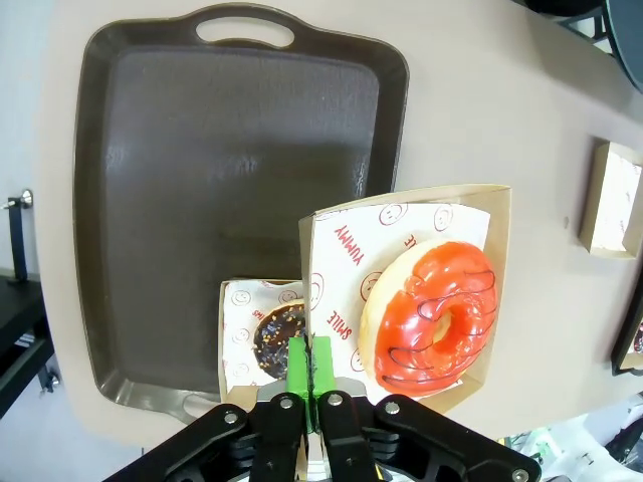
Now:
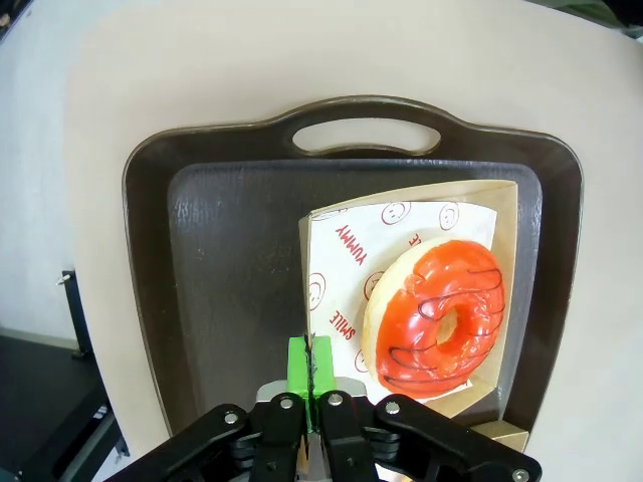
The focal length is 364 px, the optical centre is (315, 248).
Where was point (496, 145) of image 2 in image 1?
[338, 44]
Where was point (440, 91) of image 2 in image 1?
[306, 12]
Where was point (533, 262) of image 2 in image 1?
[373, 141]
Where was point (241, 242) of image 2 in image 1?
[152, 99]
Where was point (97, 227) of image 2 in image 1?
[57, 88]
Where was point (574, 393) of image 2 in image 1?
hidden
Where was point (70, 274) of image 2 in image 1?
[15, 201]
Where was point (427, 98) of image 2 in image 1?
[296, 16]
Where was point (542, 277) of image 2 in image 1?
[379, 152]
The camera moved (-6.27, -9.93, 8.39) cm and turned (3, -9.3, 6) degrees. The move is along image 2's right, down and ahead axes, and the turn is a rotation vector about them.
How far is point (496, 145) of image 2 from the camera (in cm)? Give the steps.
In image 1: (338, 44)
Lens distortion: too large to triangulate
Depth by eye ≈ 19.7 cm
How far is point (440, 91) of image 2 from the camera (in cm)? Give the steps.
In image 1: (306, 12)
Lens distortion: too large to triangulate
Depth by eye ≈ 20.9 cm
